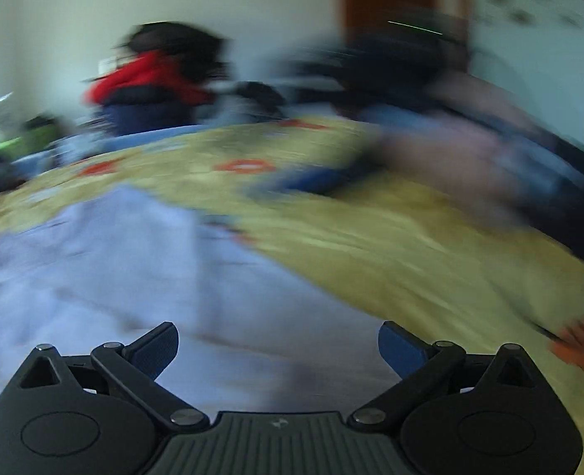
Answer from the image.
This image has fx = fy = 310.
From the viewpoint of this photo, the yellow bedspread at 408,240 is 328 millimeters away.
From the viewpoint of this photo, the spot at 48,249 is 284 millimeters away.
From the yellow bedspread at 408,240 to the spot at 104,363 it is 315 millimeters.
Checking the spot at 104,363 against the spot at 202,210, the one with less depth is the spot at 104,363.
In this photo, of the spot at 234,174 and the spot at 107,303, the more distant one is the spot at 234,174.
